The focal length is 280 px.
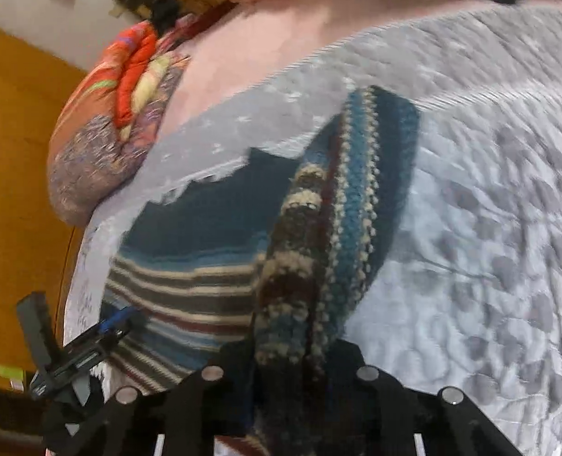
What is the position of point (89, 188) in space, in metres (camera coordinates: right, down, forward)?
(-0.508, -0.117, 0.620)

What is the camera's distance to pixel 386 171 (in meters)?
0.124

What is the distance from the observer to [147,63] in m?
0.661

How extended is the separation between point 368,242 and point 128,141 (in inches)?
26.58

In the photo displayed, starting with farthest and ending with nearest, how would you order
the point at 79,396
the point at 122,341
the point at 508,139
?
the point at 122,341 → the point at 79,396 → the point at 508,139

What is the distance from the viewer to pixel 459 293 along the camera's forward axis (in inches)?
5.93

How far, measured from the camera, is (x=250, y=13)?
63.7cm

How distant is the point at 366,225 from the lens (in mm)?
117

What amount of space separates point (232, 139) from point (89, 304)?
1.884 ft

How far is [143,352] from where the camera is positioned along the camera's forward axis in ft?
1.004

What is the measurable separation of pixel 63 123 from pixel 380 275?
2.789 feet

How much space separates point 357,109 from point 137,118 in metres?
0.679

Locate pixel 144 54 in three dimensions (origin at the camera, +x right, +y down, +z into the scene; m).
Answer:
(-0.397, -0.514, 0.638)

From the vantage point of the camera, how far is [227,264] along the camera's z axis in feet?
0.779

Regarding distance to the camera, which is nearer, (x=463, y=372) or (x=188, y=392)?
(x=188, y=392)

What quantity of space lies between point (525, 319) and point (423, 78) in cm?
22.5

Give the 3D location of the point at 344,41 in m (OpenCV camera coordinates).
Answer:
(0.081, -0.253, 0.312)

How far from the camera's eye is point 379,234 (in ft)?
0.386

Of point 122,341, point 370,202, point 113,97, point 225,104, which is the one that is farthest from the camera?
point 113,97

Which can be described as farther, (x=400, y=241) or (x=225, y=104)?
(x=225, y=104)

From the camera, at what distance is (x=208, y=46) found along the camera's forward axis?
27.99 inches

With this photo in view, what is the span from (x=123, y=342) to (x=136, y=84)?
0.648m

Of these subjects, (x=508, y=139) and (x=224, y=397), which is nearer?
(x=224, y=397)
